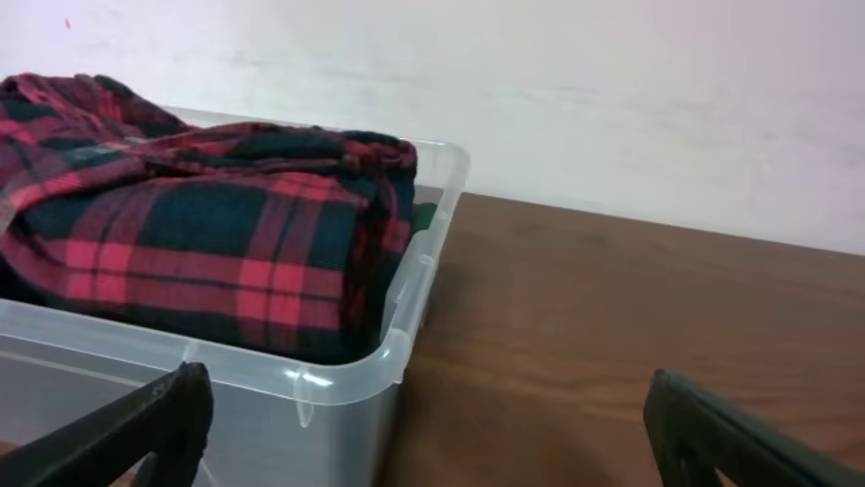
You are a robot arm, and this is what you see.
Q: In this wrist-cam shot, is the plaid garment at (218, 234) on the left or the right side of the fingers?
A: The answer is left.
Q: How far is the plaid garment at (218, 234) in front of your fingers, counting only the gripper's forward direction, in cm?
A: 11.7 cm from the fingertips.
